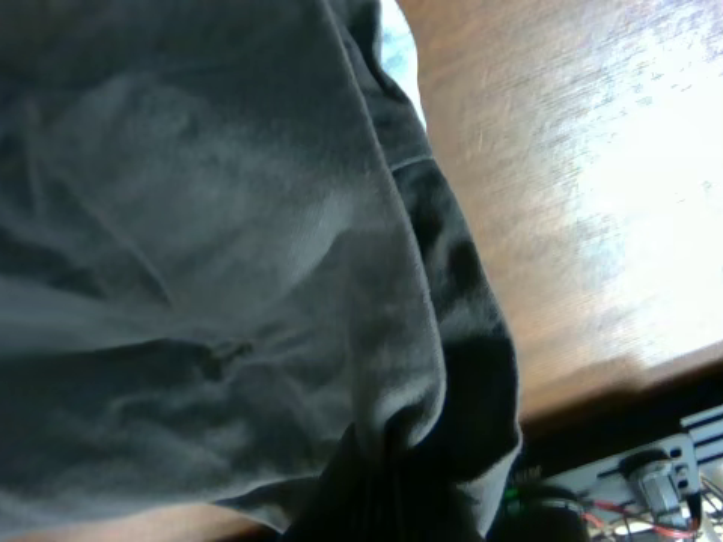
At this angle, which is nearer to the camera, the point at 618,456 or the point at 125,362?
the point at 125,362

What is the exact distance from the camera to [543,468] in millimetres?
269

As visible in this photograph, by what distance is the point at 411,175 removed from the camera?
0.149 meters

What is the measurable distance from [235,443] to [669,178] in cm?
21.8

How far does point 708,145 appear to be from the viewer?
0.607 feet

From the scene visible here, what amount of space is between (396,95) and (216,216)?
7.3cm

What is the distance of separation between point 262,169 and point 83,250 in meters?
0.079

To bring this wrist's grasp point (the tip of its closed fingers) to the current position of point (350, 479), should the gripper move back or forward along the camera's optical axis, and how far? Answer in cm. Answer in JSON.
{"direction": "back", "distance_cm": 2.6}

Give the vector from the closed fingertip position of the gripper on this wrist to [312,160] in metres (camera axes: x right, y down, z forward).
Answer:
(-0.018, -0.069, 0.057)

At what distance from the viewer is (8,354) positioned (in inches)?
8.21

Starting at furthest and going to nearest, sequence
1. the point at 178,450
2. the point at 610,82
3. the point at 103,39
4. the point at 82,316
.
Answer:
1. the point at 178,450
2. the point at 82,316
3. the point at 610,82
4. the point at 103,39

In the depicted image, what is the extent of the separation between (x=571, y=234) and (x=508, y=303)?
0.043 m

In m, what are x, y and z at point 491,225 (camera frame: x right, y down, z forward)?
(0.055, -0.019, 0.202)

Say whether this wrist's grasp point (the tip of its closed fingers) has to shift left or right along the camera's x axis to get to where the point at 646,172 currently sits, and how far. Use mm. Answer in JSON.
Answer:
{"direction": "right", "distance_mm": 111}

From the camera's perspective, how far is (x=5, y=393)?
0.216 m

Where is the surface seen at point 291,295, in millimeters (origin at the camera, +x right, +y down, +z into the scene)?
(-25, 9, 176)

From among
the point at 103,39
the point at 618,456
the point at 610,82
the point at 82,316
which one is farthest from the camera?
the point at 618,456

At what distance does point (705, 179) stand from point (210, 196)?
19.5 centimetres

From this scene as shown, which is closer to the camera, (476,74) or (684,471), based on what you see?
(476,74)

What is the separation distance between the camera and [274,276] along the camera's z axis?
6.85 inches

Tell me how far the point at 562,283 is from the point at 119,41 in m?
0.196

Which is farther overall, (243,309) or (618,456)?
(618,456)

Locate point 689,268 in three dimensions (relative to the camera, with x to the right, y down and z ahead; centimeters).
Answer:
(15.3, -0.1, 22.0)

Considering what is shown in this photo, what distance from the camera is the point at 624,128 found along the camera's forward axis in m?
0.180

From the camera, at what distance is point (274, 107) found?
0.496 feet

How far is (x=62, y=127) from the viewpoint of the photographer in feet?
0.528

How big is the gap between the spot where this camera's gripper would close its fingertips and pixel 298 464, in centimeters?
14.4
